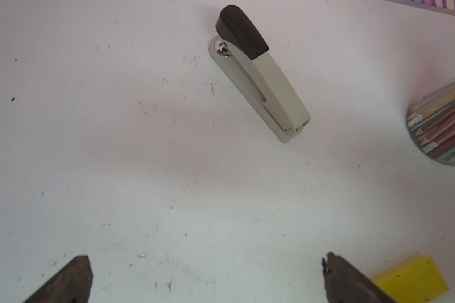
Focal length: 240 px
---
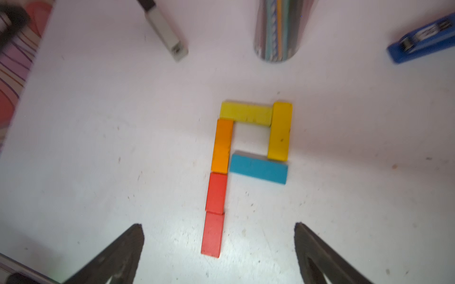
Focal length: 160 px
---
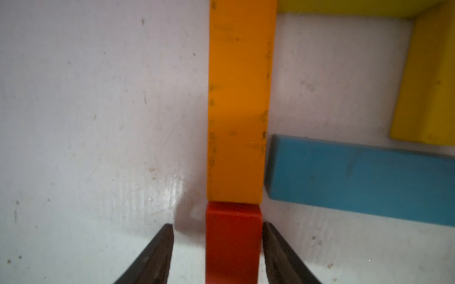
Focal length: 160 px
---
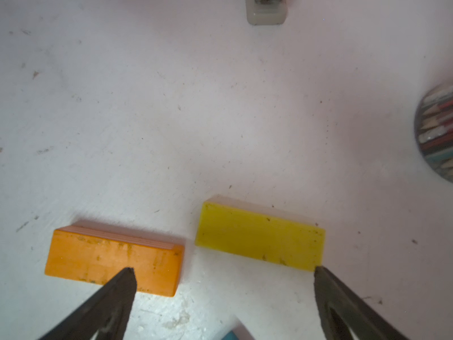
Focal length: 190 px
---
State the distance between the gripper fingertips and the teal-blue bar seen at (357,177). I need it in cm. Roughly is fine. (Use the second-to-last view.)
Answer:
Roughly 8 cm.
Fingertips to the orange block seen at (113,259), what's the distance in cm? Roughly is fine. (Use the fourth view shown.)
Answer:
approx 8 cm
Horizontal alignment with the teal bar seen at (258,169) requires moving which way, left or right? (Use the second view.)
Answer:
Should be right.
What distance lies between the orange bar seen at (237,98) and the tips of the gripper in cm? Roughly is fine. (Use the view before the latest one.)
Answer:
Distance is 7 cm.
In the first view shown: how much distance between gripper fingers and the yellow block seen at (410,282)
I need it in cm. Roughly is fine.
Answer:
About 24 cm from the yellow block seen at (410,282).
